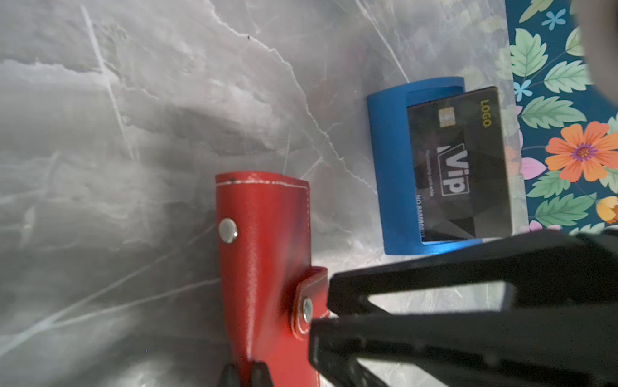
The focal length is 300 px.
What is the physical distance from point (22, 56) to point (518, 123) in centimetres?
72.1

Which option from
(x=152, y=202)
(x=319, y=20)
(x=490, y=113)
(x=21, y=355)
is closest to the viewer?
(x=21, y=355)

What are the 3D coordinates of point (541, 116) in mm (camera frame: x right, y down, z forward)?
(389, -122, 619)

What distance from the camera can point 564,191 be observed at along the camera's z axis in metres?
0.612

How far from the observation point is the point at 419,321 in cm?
8.6

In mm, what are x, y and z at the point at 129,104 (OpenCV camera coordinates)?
(-67, -31, 103)

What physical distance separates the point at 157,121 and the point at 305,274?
3.22 inches

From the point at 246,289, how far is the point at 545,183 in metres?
0.680

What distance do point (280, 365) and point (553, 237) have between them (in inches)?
4.03

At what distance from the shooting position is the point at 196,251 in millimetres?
117

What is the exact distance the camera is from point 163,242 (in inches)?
4.21

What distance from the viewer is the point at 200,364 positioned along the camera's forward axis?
4.46 inches

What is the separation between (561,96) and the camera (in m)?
0.603

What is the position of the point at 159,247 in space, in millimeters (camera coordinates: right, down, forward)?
(-57, 19, 105)

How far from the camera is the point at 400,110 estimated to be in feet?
0.720

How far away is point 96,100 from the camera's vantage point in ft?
0.309

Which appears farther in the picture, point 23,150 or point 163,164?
point 163,164

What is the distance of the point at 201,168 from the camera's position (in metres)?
0.123

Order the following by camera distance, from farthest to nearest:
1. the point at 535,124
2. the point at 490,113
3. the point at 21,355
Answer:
the point at 535,124 → the point at 490,113 → the point at 21,355

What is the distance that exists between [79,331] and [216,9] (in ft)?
0.444

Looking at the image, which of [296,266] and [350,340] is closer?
[350,340]

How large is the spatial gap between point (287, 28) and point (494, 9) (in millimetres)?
495

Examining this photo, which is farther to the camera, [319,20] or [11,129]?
[319,20]
